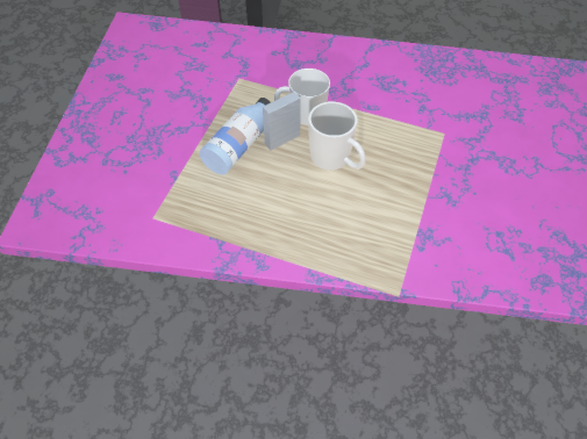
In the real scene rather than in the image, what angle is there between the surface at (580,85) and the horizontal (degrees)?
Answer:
about 0 deg
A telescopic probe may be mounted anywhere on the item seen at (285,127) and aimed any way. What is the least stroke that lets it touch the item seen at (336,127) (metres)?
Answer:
about 0.030 meters
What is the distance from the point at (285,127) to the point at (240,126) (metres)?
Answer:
about 0.082 meters
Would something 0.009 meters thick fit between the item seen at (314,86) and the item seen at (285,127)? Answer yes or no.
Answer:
yes
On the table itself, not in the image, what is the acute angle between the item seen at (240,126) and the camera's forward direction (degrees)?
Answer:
about 31 deg
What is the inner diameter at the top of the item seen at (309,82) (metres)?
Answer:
about 0.073 meters
